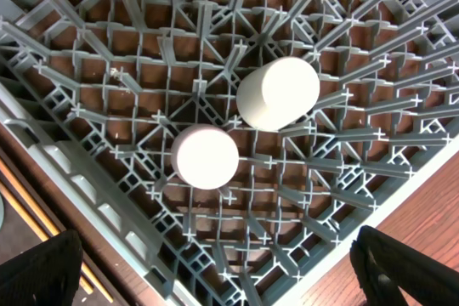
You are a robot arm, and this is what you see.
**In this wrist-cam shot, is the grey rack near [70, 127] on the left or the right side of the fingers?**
left

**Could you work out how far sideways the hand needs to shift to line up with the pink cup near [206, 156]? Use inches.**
0.3in to the left

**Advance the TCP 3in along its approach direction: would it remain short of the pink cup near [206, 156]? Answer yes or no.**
yes

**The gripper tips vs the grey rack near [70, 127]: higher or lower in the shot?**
lower

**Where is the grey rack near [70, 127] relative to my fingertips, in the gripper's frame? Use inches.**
6.9in to the left; 1.7in down; 9.7in forward

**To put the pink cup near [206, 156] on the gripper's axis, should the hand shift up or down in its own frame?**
down

